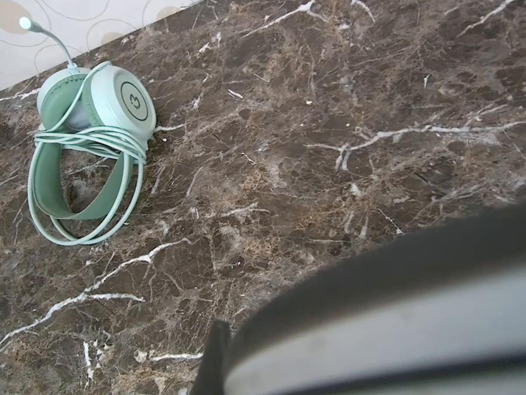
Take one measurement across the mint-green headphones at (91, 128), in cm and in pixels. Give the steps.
Real size ≈ 15.2 cm
Edges: (37, 131), (155, 126)
Size in pixels = √((155 - 37)² + (131 - 126)²) = 118 px
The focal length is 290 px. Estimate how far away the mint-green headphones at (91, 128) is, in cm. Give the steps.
Depth = focal length · real size / size in pixels = 290 · 15.2 / 118 = 37.4 cm
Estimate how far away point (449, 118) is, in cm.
32.3
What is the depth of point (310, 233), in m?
0.325
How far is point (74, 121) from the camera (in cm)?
38.7
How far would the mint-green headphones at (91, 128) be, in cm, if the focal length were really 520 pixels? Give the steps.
Depth = focal length · real size / size in pixels = 520 · 15.2 / 118 = 67.0 cm
